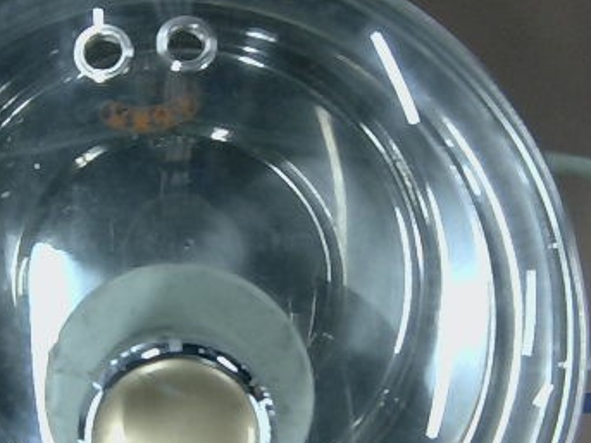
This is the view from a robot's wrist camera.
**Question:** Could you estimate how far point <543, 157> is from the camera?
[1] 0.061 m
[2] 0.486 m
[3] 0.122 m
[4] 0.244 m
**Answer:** 4

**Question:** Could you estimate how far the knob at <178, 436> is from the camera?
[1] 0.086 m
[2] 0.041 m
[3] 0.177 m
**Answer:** 3

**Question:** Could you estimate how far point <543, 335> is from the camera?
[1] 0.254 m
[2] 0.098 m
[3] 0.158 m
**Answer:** 1

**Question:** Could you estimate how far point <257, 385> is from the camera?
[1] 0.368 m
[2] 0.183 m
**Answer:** 2

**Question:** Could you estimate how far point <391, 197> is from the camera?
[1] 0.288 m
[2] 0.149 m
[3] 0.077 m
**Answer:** 1

